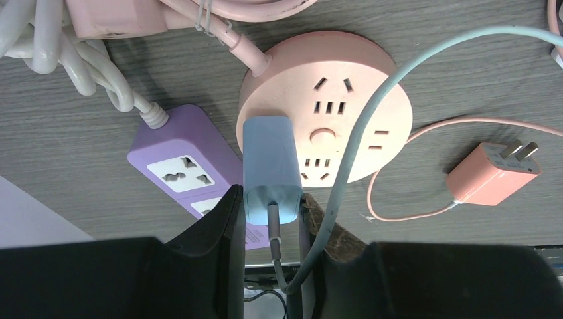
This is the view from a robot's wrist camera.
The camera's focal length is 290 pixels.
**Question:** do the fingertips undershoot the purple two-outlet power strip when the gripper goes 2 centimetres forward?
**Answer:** Yes.

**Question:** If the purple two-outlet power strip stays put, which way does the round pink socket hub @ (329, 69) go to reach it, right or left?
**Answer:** left

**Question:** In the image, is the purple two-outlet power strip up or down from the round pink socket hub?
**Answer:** down

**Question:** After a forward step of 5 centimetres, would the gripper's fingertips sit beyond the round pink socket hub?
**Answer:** Yes.

